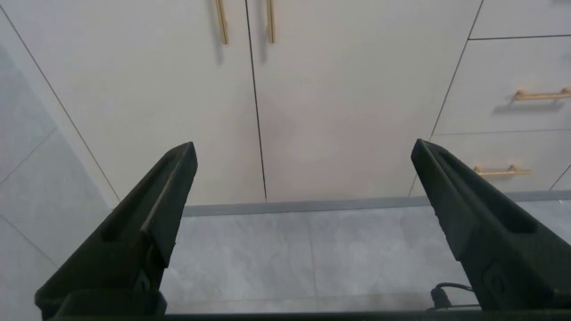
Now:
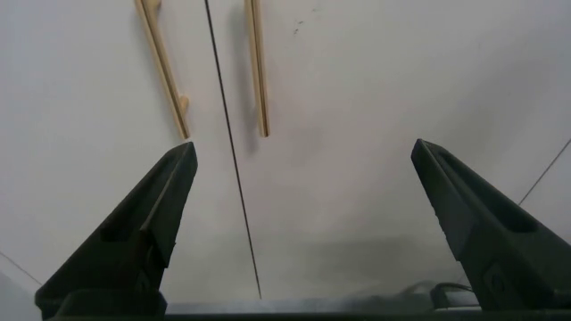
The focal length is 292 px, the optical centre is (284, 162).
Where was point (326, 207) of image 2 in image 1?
[309, 106]
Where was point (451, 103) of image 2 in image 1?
[377, 27]
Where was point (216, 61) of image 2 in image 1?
out of view
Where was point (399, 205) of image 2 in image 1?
[357, 107]
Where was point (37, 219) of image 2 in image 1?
[129, 108]
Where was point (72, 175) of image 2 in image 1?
[157, 73]
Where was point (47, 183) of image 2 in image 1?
[141, 78]
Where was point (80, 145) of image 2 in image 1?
[166, 51]
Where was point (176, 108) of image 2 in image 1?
[224, 23]
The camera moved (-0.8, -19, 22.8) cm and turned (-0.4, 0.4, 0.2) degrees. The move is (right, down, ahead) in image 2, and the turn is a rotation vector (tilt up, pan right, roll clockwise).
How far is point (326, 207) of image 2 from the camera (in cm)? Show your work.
In image 1: (309, 106)
Lens distortion: small
Without the rotation = (309, 106) rotated by (0.4, -0.4, -0.2) degrees = (307, 104)
Shift in y = 104 − 207 = -103 px
Pixels from centre = 104 − 162 = -58 px
Depth = (focal length × move down − pixels from centre × move ahead) / shift = (292 × (-19) − (-58) × 22.8) / (-103) = (-5548 − (-1322.4)) / (-103) = -4225.6 / (-103) = 41.0 cm
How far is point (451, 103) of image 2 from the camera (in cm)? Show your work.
In image 1: (377, 27)
Lens distortion: small
Without the rotation = (377, 27) rotated by (0.4, -0.4, -0.2) degrees = (375, 24)
Shift in y = 24 − 103 = -79 px
Pixels from centre = 24 − 162 = -138 px
Depth = (focal length × move down − pixels from centre × move ahead) / shift = (292 × (-19) − (-138) × 22.8) / (-79) = (-5548 − (-3146.4)) / (-79) = -2401.6 / (-79) = 30.4 cm
